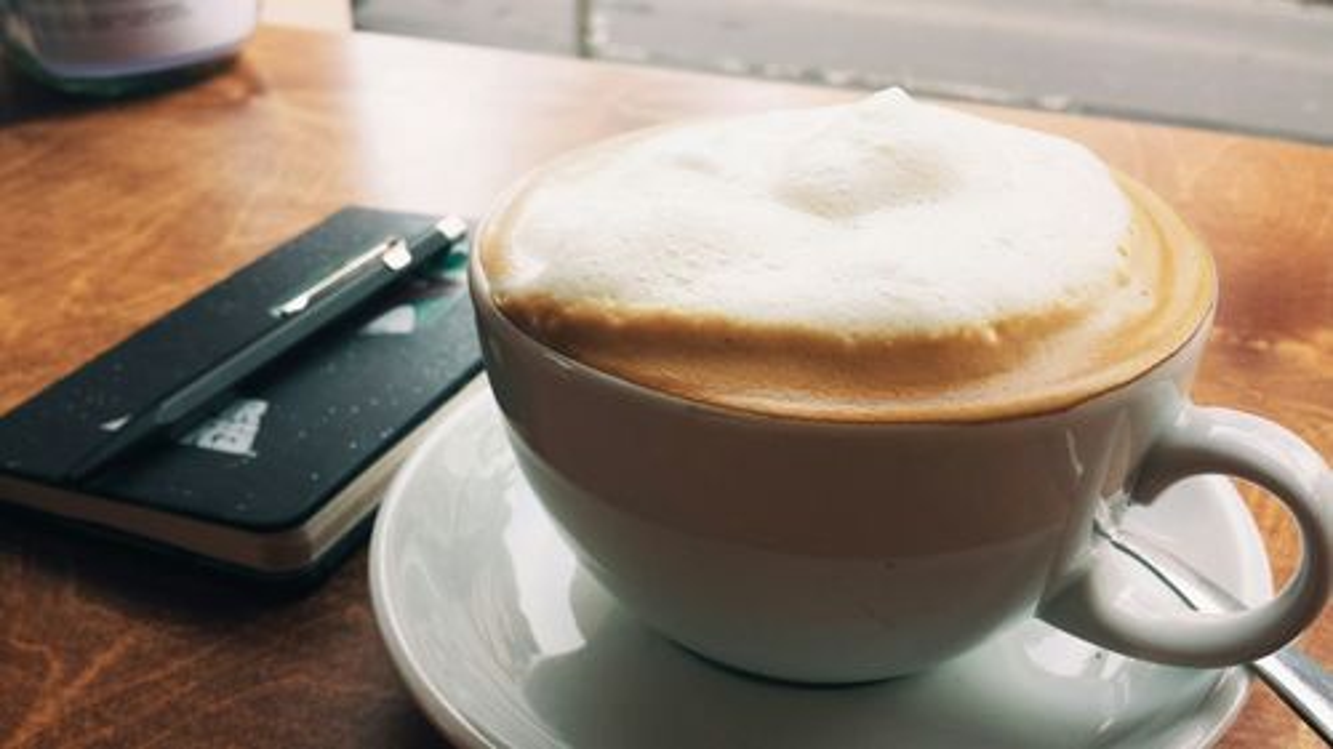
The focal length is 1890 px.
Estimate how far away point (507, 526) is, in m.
0.332
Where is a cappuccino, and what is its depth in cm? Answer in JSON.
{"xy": [849, 262], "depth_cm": 27.4}
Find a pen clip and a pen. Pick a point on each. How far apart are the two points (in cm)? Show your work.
Pen clip: pixel (345, 273), depth ≈ 39.3 cm
Pen: pixel (275, 339), depth ≈ 36.5 cm
Difference in the image plane ≈ 1.7 cm
Depth difference = 39.3 − 36.5 = 2.8 cm
Total distance = √(difference in the image plane² + depth difference²) = √(1.7² + 2.8²) = 3.3 cm
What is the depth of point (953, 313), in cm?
26.5
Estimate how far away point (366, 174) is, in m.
0.497
